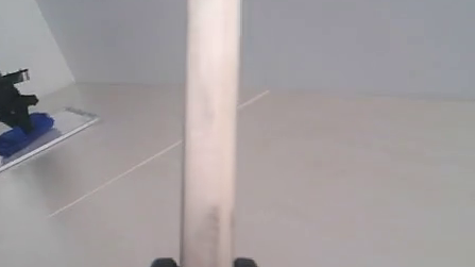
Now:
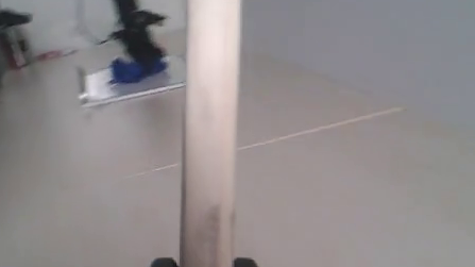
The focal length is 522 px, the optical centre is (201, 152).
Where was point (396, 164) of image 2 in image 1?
[270, 140]
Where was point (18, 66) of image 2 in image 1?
out of view
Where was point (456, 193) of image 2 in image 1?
[323, 147]
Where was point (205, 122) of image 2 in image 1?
moved
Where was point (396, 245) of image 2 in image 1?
[275, 208]
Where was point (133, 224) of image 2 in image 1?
out of view
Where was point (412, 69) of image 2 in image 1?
[266, 53]
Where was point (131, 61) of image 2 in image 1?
[13, 126]
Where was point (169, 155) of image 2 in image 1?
[59, 201]
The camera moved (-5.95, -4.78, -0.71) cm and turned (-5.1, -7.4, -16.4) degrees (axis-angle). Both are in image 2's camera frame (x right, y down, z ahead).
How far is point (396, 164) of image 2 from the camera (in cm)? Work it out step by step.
In image 1: (270, 140)
Lens distortion: small
Corrected for the turn = (270, 140) rotated by (5.1, 7.4, 16.4) degrees = (347, 123)
Parallax in x = 347 - 396 = -49 px
Pixels from centre = 347 - 201 = 146 px
Depth = (focal length * move right - pixels from centre * move ahead) / parallax = (522 * (-5.95) - 146 * (-0.71)) / (-49) = (-3105.9 - (-103.66)) / (-49) = -3002.24 / (-49) = 61.3 cm
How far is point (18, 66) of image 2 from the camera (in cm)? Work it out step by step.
In image 1: out of view, so can't triangulate
Estimated depth ≈ 181.8 cm
